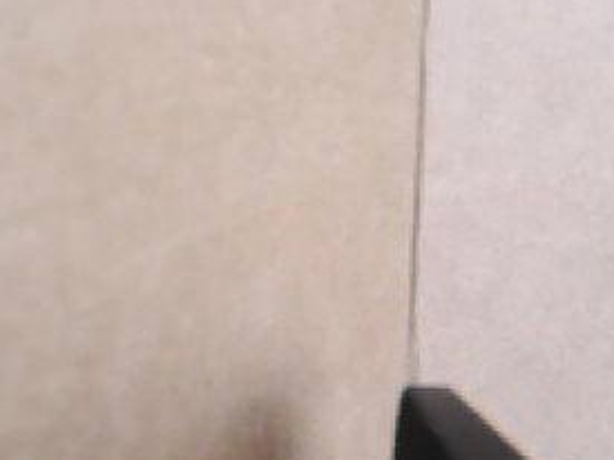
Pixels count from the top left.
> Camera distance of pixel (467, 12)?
14.8 centimetres
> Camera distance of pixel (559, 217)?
16.8 centimetres
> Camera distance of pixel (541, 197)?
16.5 centimetres
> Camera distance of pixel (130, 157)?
8.5 centimetres
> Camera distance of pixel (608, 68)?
16.9 centimetres
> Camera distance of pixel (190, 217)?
9.3 centimetres
